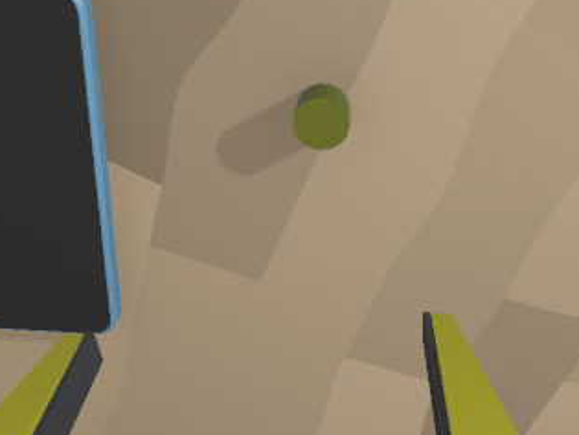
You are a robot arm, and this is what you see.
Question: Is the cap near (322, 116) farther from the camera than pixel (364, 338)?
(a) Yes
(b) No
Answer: (b) No

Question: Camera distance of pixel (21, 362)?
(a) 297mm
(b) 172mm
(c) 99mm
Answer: (a) 297mm

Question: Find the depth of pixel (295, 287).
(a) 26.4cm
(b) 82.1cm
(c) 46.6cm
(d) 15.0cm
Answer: (a) 26.4cm

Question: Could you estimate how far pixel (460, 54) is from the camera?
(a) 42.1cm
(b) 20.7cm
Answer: (b) 20.7cm

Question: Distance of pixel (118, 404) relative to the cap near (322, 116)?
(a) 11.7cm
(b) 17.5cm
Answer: (b) 17.5cm

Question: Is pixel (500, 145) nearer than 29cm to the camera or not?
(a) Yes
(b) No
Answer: (a) Yes

